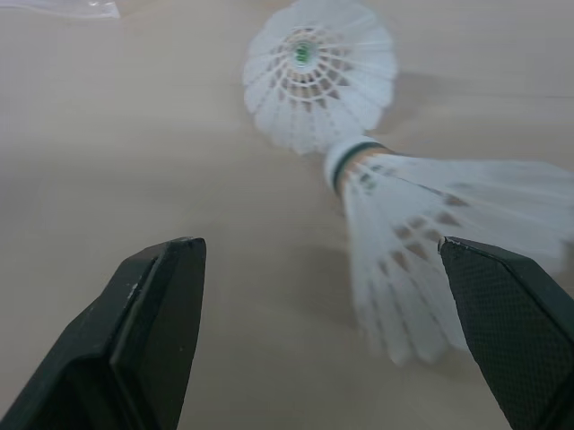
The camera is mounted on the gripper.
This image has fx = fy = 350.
How far is the spot at pixel 359,210 from me, looking through this camera?
=> 12.5cm
Who's farther from the camera here, the spot at pixel 356,124 or the spot at pixel 404,301?
=> the spot at pixel 356,124
Work out how far the spot at pixel 359,210 is from the spot at pixel 356,124.
=> 5.9cm
Looking at this photo, what's the depth of the spot at pixel 518,390?
=> 6.8cm
How far does the camera sit from the spot at pixel 525,370?
=> 6.6cm
